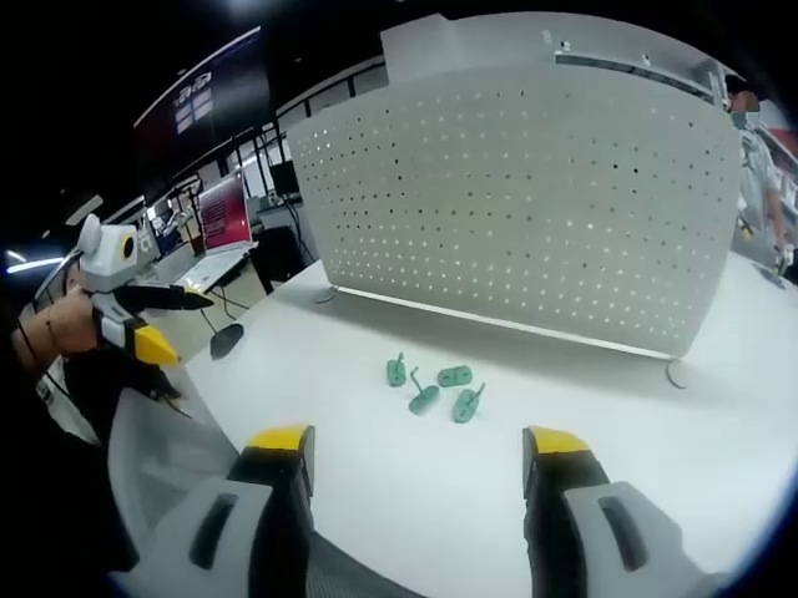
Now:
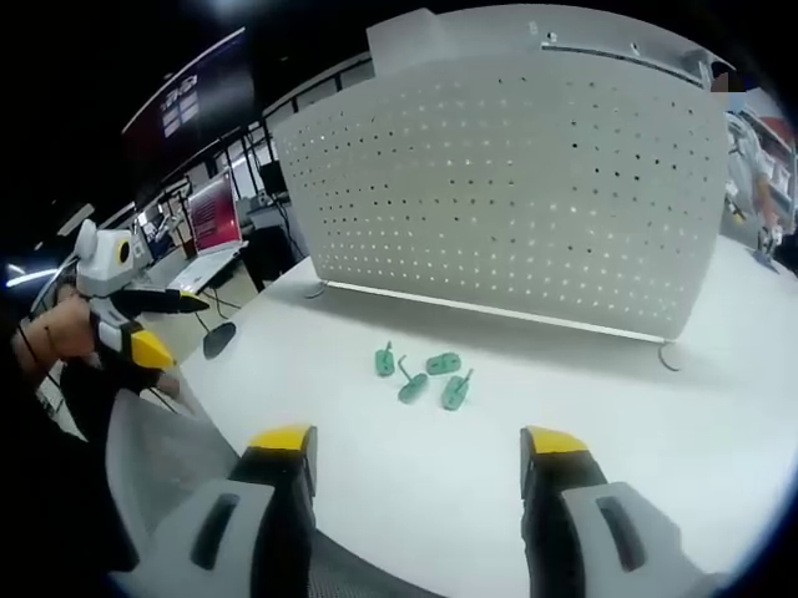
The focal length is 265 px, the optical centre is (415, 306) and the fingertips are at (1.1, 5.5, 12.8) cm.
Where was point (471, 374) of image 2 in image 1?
[483, 388]
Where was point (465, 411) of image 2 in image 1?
[475, 424]
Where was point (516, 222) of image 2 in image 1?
[531, 237]
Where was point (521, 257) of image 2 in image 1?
[536, 272]
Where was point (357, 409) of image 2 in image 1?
[366, 417]
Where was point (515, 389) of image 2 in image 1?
[525, 403]
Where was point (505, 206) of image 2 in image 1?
[521, 220]
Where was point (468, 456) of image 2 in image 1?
[476, 469]
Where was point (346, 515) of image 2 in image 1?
[350, 516]
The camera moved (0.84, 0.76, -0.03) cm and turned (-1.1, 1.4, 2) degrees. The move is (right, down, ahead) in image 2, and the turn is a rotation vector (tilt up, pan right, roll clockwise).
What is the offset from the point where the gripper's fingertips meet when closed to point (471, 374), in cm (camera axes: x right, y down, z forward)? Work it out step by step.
Match in image 1: (483, 388)
Lens distortion: small
With the camera's turn undone = (483, 388) rotated by (1.1, -1.4, -2) degrees = (478, 380)
Shift in x = 478 − 471 = 7 px, too small to triangulate
Depth ≈ 32.2 cm
Right of the camera ≈ 7.2 cm
Down from the camera ≈ 8.6 cm
From the fingertips = (right, down, depth) − fingertips = (7.2, 8.6, 32.2) − (1.1, 5.5, 12.8) = (6.1, 3.1, 19.4) cm
Between the fingers? no
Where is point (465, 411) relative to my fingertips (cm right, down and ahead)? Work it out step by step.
Match in image 1: (475, 424)
Lens distortion: small
With the camera's turn undone = (475, 424) rotated by (1.1, -1.4, -2) degrees = (472, 415)
Shift in x = 472 − 465 = 7 px, too small to triangulate
Depth ≈ 28.1 cm
Right of the camera ≈ 5.8 cm
Down from the camera ≈ 12.0 cm
From the fingertips = (right, down, depth) − fingertips = (5.8, 12.0, 28.1) − (1.1, 5.5, 12.8) = (4.7, 6.5, 15.3) cm
Between the fingers? no
